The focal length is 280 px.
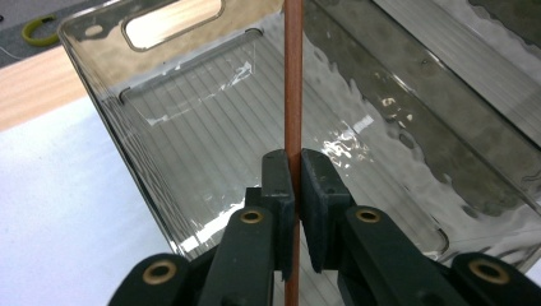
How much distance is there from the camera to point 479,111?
6.37 inches

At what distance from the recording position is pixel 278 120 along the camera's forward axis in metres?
0.235

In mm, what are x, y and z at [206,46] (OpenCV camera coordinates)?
(-61, -102, 263)

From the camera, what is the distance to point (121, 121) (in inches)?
7.48

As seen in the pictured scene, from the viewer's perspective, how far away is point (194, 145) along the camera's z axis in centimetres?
22.4

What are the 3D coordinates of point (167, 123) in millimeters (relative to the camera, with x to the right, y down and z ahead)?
(-86, -26, 232)

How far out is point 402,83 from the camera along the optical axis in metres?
0.163

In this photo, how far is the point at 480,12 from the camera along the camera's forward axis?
0.271 meters

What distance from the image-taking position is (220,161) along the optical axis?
219mm

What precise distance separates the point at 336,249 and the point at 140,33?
219mm

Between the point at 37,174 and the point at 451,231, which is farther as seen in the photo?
the point at 37,174

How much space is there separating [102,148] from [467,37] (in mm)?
361

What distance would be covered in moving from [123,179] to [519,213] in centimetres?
25.3

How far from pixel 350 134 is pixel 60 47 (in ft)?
1.004

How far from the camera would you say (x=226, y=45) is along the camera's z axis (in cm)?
26.8

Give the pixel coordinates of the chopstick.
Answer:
[292, 89]

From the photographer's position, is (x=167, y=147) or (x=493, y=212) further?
(x=167, y=147)

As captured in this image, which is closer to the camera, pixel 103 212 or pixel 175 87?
pixel 103 212
